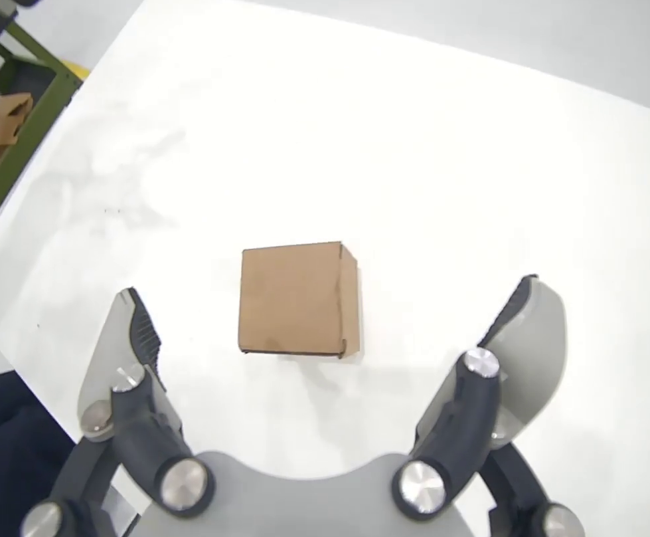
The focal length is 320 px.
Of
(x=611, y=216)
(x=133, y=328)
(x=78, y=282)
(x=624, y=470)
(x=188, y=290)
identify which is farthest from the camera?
(x=78, y=282)

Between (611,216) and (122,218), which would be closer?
(611,216)

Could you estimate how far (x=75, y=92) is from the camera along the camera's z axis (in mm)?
797

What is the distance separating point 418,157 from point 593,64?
1.032m

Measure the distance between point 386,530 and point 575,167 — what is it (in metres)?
0.346

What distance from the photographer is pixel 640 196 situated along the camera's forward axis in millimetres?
265

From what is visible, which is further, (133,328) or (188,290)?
(188,290)

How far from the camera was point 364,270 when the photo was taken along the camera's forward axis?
0.309m

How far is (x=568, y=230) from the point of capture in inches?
10.78

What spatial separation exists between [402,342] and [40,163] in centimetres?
57.6

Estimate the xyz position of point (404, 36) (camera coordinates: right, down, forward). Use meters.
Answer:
(0.089, -0.265, 0.354)

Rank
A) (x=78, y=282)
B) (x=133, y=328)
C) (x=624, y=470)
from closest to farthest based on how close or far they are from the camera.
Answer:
1. (x=133, y=328)
2. (x=624, y=470)
3. (x=78, y=282)

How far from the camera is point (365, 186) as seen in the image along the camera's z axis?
1.072 feet

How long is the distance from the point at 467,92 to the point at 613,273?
0.722ft

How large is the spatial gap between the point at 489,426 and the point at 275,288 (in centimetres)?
18.5

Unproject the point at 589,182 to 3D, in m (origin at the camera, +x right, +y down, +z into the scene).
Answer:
(0.238, -0.077, 0.278)

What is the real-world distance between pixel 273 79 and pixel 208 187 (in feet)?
0.516

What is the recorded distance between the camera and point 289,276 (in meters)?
0.236

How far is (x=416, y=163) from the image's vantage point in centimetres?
31.9

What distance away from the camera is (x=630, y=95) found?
84.5 centimetres

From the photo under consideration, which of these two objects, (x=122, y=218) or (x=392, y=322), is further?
(x=122, y=218)

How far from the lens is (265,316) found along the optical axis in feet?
0.770

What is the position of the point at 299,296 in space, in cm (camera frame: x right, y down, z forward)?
(-2.1, 2.1, 23.1)
